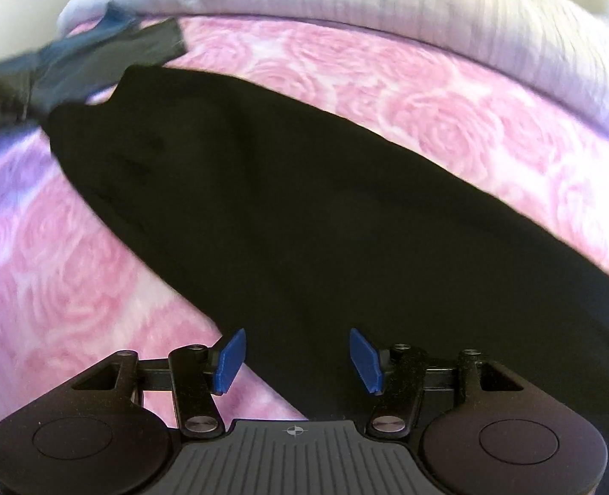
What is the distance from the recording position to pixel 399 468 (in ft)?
0.145

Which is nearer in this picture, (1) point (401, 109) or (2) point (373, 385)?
(2) point (373, 385)

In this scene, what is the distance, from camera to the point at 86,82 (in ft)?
1.134

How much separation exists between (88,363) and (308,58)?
40.1 centimetres

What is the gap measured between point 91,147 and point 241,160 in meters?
0.191

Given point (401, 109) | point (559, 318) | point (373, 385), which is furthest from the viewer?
point (401, 109)

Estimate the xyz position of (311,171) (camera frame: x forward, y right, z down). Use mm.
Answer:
(261, 6, -64)

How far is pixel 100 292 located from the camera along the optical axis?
0.224m

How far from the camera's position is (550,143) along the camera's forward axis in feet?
0.933

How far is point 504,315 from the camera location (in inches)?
7.70

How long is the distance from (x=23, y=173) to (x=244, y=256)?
0.348 metres

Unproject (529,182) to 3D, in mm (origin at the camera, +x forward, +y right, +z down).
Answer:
(264, 233, -68)

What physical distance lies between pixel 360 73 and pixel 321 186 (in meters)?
0.178

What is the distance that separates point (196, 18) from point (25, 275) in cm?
48.0

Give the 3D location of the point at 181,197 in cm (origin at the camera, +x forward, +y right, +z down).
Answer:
(25.7, -10.5, -4.3)

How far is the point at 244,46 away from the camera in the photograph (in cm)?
36.6

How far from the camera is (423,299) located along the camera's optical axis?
207mm

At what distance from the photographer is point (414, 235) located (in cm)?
22.7

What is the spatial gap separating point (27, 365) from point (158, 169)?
226 millimetres

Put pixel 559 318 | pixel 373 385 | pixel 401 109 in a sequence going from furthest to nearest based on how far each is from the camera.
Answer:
1. pixel 401 109
2. pixel 559 318
3. pixel 373 385

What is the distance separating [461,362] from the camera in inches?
3.34

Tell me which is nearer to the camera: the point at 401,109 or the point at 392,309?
the point at 392,309

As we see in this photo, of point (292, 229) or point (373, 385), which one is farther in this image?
point (292, 229)
